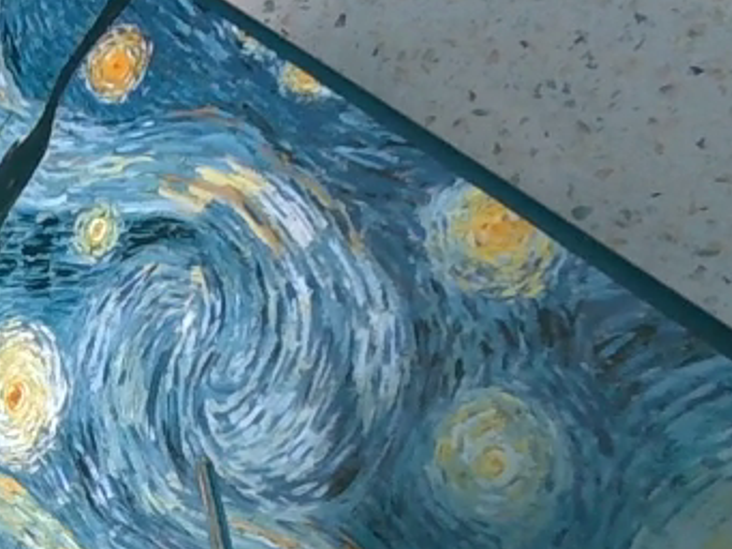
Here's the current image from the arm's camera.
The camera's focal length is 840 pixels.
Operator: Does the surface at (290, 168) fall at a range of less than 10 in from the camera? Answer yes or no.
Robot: yes
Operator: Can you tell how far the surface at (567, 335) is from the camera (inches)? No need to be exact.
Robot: 4 in
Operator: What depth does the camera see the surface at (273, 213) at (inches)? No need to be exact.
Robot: 4 in
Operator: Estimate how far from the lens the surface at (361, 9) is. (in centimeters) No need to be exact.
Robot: 21 cm
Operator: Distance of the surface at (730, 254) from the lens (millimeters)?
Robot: 163 mm
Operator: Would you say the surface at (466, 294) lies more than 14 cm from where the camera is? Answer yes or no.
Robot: no
